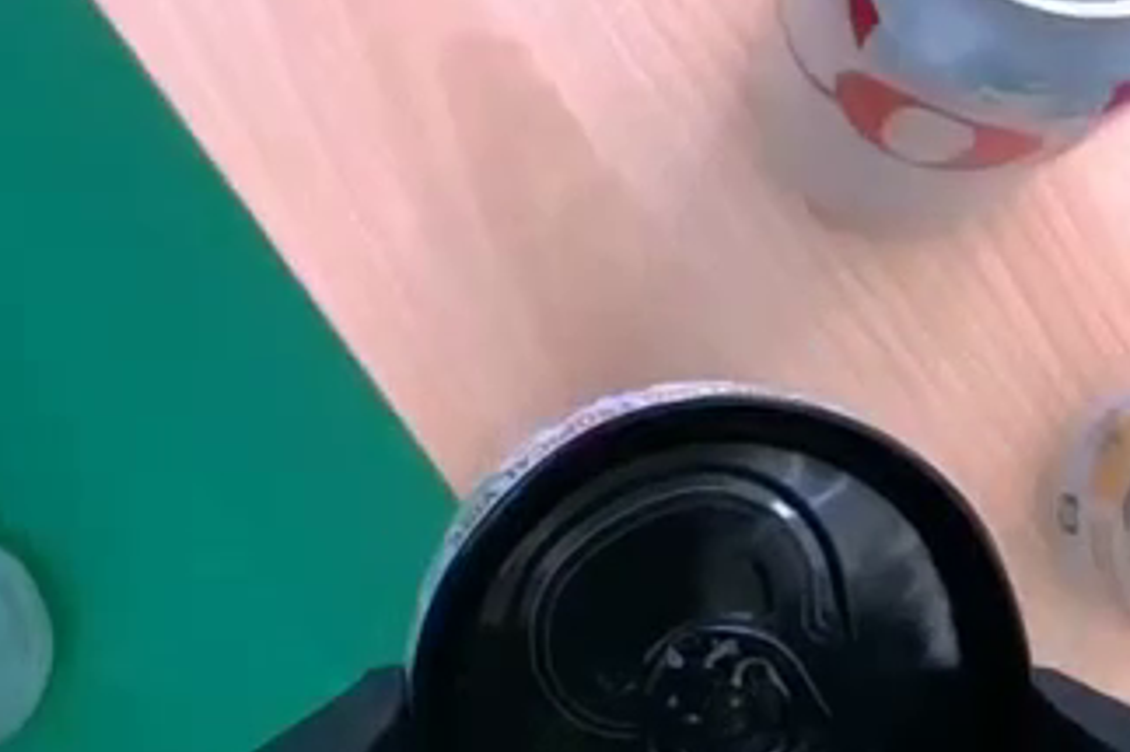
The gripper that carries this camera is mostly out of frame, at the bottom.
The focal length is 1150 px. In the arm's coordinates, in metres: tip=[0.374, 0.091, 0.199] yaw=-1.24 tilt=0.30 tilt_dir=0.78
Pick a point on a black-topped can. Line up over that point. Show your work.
Black-topped can: pixel (722, 701)
Going straight down, the gripper lands at: (748, 740)
Gap right in the image ≈ -0.002 m
Gap up in the image ≈ 0.006 m
Image right, in the arm's axes = (cos(yaw), sin(yaw)) = (cos(-1.24), sin(-1.24)) = (0.325, -0.946)
Image up, in the arm's axes = (-sin(yaw), cos(yaw)) = (0.946, 0.325)
Move = gap right * image right + gap up * image up = -0.002 * (0.325, -0.946) + 0.006 * (0.946, 0.325) = (0.005, 0.004) m
Goal = tip + move = (0.374, 0.091) + (0.005, 0.004) = (0.379, 0.095) m
Length of the move = sqrt(0.005^2 + 0.004^2) = 0.006 m
Lined up before the move (within 0.02 m)? 0.006 < 0.02, so yes
